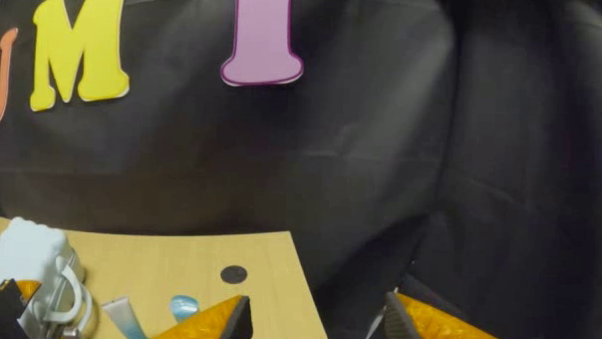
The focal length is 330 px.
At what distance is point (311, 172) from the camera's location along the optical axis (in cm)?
79.3

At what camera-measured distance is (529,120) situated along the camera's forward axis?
1.843 feet

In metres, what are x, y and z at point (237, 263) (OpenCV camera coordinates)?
(-0.144, 0.238, 0.701)

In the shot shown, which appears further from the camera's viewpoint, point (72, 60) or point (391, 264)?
point (391, 264)

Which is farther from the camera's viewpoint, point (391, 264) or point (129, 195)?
point (391, 264)

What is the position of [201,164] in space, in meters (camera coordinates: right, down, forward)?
(-0.226, -0.017, 0.727)

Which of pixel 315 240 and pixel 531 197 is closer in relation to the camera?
pixel 531 197

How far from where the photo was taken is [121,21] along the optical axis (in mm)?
571

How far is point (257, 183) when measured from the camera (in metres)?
0.773

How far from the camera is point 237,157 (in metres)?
0.738

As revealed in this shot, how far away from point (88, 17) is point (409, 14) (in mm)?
760

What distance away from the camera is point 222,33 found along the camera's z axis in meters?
0.630

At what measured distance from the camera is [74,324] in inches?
16.85

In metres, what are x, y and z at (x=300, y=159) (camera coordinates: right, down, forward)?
(-0.001, -0.029, 0.773)

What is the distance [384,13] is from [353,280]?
2.817 ft

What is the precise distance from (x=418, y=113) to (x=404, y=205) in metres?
0.295

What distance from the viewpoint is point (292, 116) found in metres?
0.730

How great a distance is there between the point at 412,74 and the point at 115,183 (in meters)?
0.787

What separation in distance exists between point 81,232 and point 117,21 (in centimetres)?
61.4

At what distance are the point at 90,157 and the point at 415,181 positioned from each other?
0.845 metres

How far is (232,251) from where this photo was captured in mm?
745
